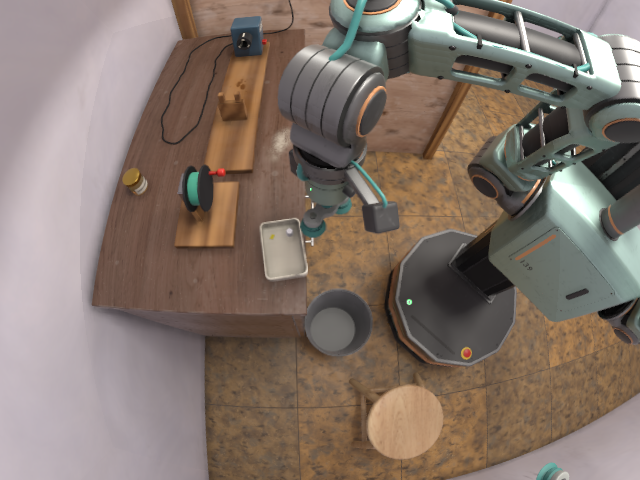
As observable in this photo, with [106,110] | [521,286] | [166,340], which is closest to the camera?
[106,110]

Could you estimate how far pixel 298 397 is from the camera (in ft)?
3.819

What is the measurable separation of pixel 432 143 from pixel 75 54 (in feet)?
5.146

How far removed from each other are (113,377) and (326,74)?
2.412ft

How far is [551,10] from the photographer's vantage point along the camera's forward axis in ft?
4.649

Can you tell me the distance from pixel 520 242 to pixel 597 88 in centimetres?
43.1

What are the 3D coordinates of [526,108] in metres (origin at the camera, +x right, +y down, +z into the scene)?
(1.682, -1.071, 1.937)

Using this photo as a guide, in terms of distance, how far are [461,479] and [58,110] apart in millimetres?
1824

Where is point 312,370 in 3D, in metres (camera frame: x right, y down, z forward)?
(-0.032, 0.550, 1.211)

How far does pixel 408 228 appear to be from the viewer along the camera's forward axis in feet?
4.841

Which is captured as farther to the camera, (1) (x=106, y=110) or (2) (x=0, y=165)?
(1) (x=106, y=110)

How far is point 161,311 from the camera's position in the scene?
0.508 m

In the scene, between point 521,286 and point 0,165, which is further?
point 521,286

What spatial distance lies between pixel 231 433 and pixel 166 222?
1.003 metres

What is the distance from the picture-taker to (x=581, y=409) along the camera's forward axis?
3.620 ft

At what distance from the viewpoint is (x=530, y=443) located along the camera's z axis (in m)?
1.058

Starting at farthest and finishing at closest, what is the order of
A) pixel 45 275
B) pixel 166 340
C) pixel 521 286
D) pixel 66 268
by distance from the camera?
pixel 166 340 → pixel 521 286 → pixel 66 268 → pixel 45 275

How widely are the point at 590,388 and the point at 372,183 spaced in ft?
6.630

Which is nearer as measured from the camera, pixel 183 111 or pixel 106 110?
pixel 106 110

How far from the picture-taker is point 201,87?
0.728 m

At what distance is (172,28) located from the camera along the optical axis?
0.780 meters

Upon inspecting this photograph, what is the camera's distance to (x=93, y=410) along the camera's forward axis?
1.451ft

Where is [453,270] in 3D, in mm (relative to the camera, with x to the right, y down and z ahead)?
(528, 121, 1128)
